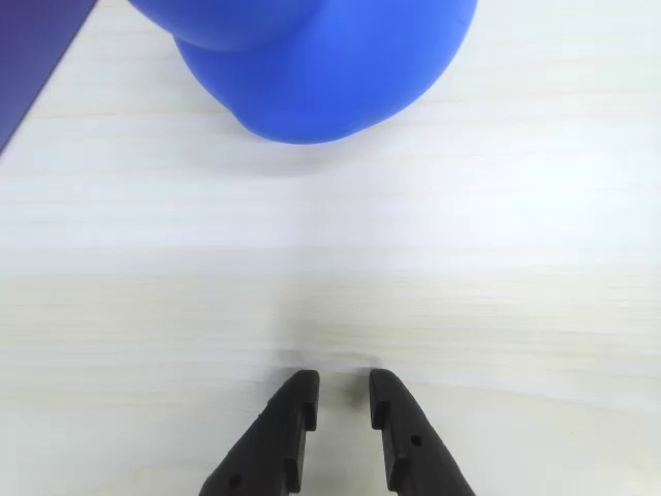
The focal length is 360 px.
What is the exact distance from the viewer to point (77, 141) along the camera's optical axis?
12.1 cm

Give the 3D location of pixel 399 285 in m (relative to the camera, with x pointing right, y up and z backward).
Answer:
(0.030, -0.004, -0.111)

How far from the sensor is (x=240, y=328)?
4.61 inches

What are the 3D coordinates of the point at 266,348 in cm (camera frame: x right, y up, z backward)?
(-1.1, -2.5, -11.6)

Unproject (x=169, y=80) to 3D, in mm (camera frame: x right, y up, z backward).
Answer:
(-43, 63, -118)

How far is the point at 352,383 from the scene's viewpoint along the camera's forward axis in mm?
114

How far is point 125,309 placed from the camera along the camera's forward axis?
12.0 cm

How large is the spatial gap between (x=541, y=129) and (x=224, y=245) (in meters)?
0.101

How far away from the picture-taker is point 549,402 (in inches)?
4.23

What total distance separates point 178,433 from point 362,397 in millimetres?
62

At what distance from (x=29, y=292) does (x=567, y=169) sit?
0.176 meters

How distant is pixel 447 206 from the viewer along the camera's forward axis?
109 mm

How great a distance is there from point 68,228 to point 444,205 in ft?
0.404

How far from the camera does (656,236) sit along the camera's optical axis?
4.01 inches

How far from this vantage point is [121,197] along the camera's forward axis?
0.120 metres

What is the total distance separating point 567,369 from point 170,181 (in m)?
0.136

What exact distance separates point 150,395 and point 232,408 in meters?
0.028

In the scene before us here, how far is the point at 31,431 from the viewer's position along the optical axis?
0.125 meters
